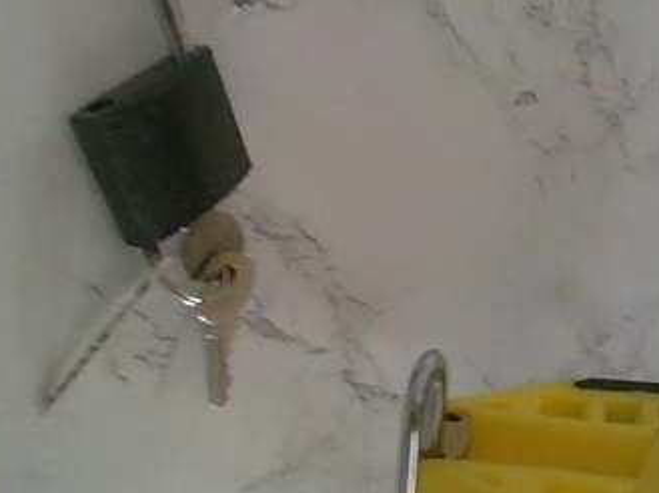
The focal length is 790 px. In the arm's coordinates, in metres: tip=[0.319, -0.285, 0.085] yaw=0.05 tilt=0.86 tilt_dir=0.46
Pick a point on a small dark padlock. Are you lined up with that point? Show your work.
Small dark padlock: pixel (163, 143)
Where the gripper would land if lowered straight down: (18, 322)
Error right in the picture ≈ 0.024 m
Error up in the picture ≈ 0.033 m
Picture right, in the arm's axes = (cos(yaw), sin(yaw)) = (cos(0.05), sin(0.05)) = (0.999, 0.050)
Picture up, in the arm's axes = (-sin(yaw), cos(yaw)) = (-0.050, 0.999)
Move = error right × picture right + error up × picture up = 0.024 × (0.999, 0.050) + 0.033 × (-0.050, 0.999) = (0.022, 0.034) m
New position = tip + move = (0.319, -0.285) + (0.022, 0.034) = (0.341, -0.251) m
Length of the move = √(0.022² + 0.034²) = 0.040 m
Lined up (within 0.02 m)? 0.040 ≥ 0.02, so no
